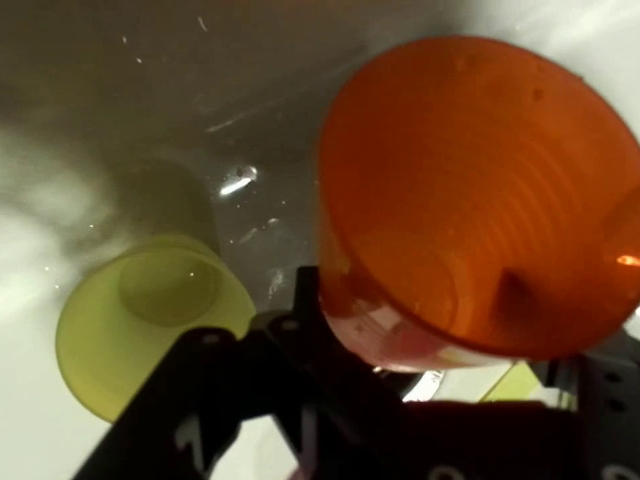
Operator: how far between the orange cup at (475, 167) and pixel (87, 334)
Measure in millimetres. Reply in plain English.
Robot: As the crow flies, the orange cup at (475, 167) to pixel (87, 334) is 169 millimeters.
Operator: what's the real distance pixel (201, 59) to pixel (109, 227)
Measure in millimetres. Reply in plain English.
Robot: The actual distance between pixel (201, 59) and pixel (109, 227) is close to 99 millimeters.
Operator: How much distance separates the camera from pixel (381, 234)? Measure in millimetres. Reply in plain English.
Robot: From the viewpoint of this photo, pixel (381, 234) is 174 millimeters away.
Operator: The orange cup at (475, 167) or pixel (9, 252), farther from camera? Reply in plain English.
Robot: Looking at the orange cup at (475, 167) and pixel (9, 252), the one further back is pixel (9, 252).
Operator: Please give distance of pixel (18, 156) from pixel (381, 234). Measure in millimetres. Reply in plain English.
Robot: Measured point to point, pixel (18, 156) and pixel (381, 234) are 188 millimeters apart.
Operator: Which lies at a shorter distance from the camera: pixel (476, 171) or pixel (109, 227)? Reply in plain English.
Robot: For pixel (476, 171) versus pixel (109, 227), closer to the camera is pixel (476, 171).
